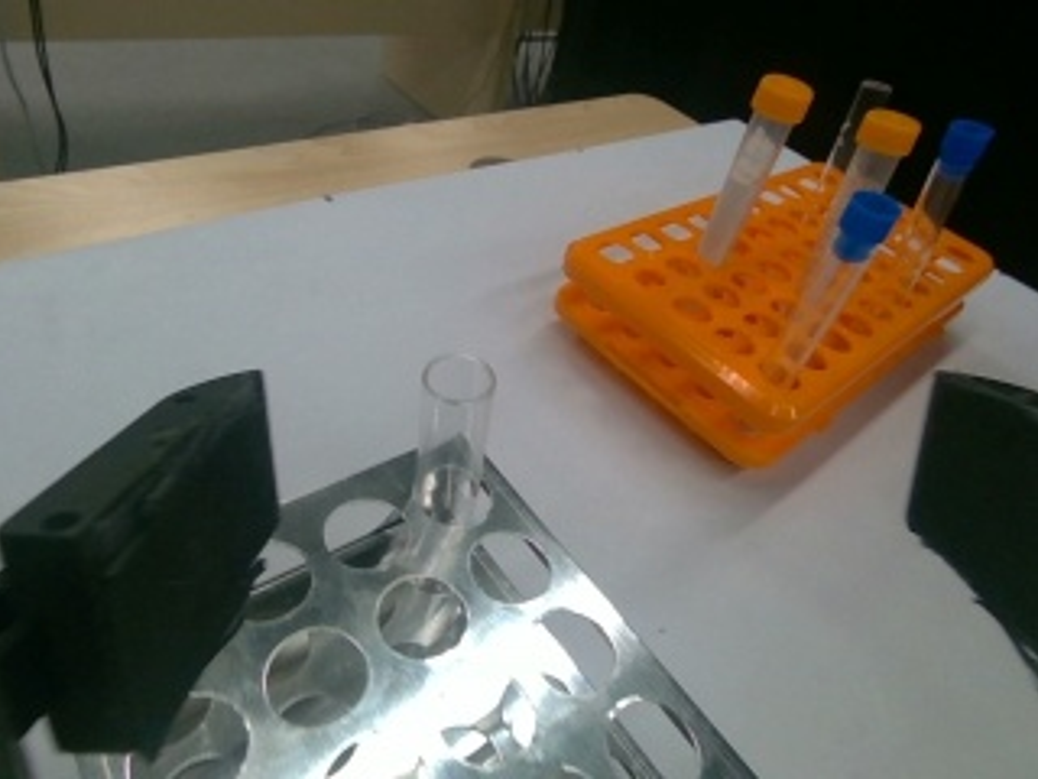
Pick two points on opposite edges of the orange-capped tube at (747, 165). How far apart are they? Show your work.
Real size: about 8.1 cm
Edges: (702, 257), (790, 80)
Size in pixels = sqrt((790 - 702)^2 + (257 - 80)^2) = 198 px
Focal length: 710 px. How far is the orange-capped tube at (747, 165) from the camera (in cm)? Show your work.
Distance = focal length * real size / size in pixels = 710 * 8.1 / 198 = 29.0 cm
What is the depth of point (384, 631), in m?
0.141
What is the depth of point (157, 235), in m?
0.334
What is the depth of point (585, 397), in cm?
31.4
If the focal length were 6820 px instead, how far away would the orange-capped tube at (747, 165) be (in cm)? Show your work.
Distance = focal length * real size / size in pixels = 6820 * 8.1 / 198 = 279.0 cm
